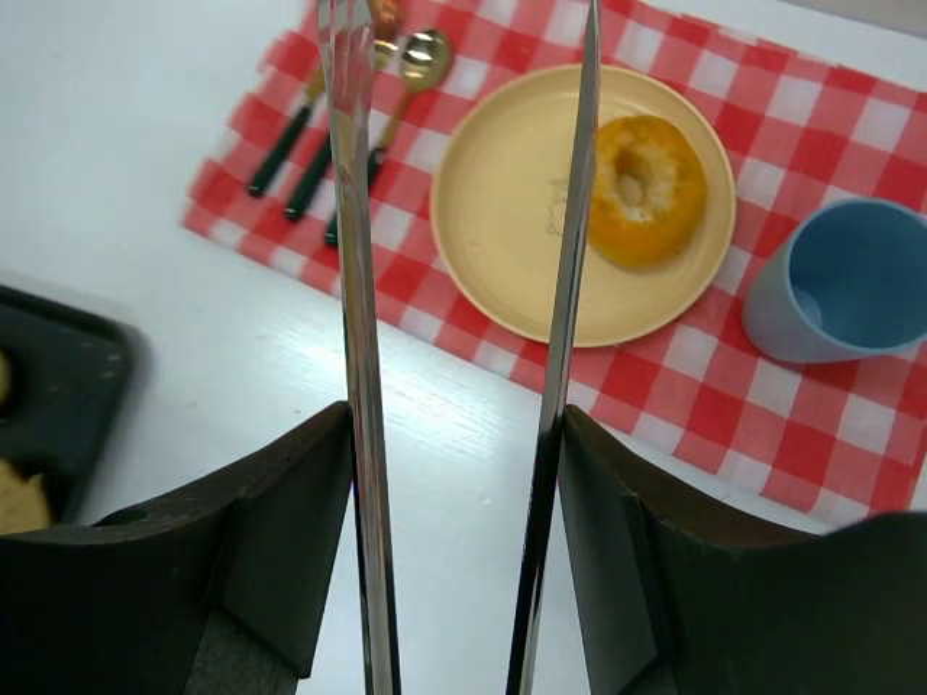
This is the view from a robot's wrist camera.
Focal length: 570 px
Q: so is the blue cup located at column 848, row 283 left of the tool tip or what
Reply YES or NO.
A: NO
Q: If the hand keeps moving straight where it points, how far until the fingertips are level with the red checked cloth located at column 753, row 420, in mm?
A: 111 millimeters
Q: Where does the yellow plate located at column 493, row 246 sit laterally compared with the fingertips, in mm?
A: 16 millimeters to the right
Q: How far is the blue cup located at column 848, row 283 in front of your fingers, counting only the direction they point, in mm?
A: 156 millimeters
